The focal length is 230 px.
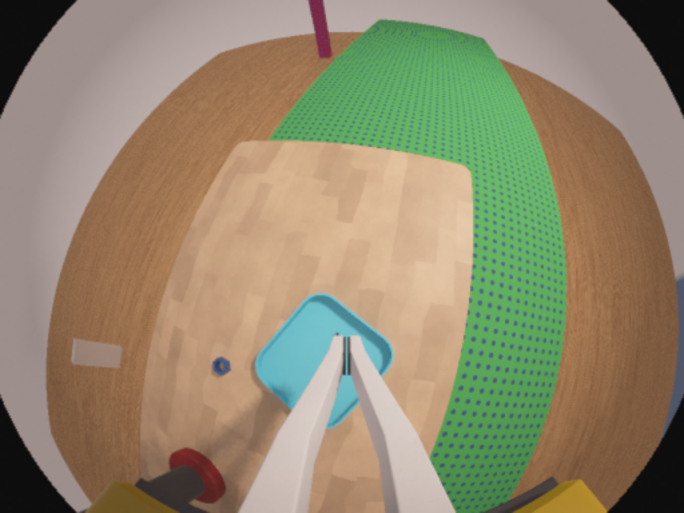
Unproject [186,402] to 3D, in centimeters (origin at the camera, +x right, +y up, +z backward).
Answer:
(-20.6, -19.3, -21.0)

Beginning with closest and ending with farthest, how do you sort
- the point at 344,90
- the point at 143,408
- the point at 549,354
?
the point at 549,354 < the point at 143,408 < the point at 344,90

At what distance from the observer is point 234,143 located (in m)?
1.665

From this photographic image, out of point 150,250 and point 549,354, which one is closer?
point 549,354

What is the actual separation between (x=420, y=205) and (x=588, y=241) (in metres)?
1.957

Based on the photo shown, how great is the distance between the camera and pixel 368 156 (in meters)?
0.309

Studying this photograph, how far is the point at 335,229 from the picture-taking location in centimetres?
27.2

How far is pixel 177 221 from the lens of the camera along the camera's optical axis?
1.442 meters

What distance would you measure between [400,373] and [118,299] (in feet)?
7.417

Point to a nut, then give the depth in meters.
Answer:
[218, 366], 0.223 meters

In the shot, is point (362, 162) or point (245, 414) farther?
point (362, 162)

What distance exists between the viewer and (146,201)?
5.286 feet

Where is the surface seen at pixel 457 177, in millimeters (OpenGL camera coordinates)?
(164, 112, -283)

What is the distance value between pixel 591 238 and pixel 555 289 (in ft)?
6.154

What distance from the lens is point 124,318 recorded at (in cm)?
120.5

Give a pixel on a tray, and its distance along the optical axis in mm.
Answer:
[309, 348], 224 mm

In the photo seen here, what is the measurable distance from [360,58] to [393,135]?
37.0 cm

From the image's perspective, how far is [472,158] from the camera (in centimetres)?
29.4

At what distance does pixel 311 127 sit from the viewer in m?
0.348
